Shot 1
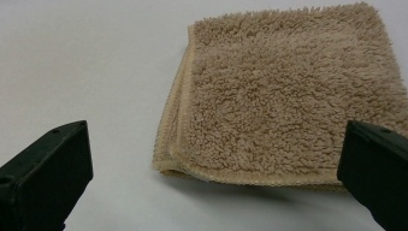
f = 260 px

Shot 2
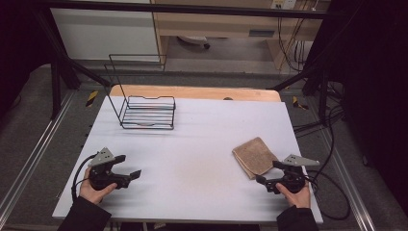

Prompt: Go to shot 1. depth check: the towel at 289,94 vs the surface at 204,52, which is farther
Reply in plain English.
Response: Probably the surface at 204,52.

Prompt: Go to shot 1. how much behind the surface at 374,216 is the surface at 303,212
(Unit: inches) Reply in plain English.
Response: Just about 1.8 inches.

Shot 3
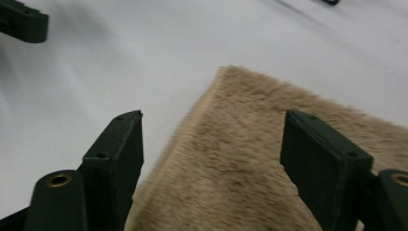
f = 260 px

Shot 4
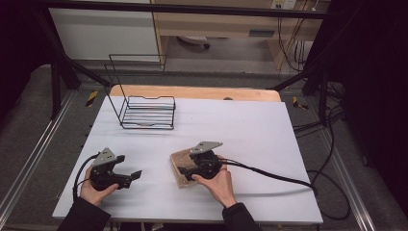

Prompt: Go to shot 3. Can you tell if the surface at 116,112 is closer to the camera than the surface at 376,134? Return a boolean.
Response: false

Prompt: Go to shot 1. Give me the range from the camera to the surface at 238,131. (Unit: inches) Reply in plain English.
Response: I'd say 5.6 inches.

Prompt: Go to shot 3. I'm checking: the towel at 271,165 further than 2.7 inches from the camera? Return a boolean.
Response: true

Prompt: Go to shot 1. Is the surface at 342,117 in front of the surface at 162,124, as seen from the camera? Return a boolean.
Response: true

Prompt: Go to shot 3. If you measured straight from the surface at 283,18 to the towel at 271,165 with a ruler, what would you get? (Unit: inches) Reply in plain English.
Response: Roughly 5.8 inches.

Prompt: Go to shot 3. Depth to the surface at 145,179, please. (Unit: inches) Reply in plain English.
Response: Roughly 6.4 inches from the viewpoint.

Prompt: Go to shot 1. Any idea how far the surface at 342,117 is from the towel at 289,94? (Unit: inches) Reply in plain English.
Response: roughly 1.1 inches

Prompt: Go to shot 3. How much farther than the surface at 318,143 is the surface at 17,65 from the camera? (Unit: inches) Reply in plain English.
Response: 6.0 inches farther.

